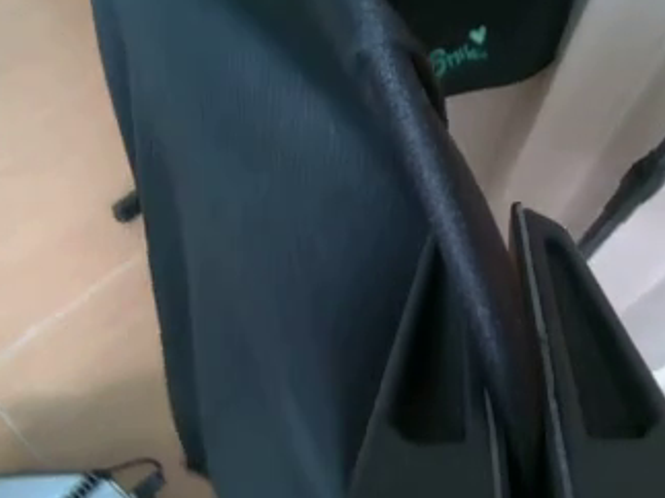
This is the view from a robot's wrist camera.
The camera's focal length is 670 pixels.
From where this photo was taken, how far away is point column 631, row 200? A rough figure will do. It's 2ft away.
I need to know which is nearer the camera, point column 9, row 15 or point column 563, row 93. Point column 563, row 93 is closest.
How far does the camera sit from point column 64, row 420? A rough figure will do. That's 4ft.
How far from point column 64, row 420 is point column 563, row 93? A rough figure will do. Straight line: 3ft.
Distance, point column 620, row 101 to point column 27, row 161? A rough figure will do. Around 4ft.
